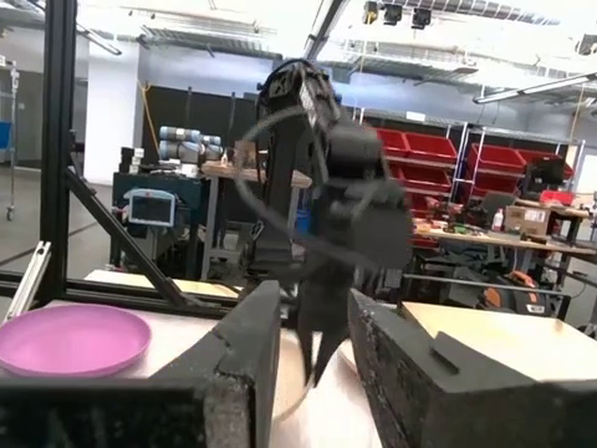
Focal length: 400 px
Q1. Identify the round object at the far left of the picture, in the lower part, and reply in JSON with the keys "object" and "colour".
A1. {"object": "plate", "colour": "pinkish purple"}

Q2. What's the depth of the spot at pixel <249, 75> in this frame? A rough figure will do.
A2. Around 489 centimetres

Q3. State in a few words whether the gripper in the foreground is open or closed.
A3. open

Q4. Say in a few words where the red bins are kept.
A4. on metal shelves in the background

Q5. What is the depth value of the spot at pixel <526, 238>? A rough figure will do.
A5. Around 329 centimetres

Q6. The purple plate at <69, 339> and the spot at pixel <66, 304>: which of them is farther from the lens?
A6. The spot at pixel <66, 304>

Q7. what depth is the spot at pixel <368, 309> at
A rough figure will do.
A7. Around 9 centimetres

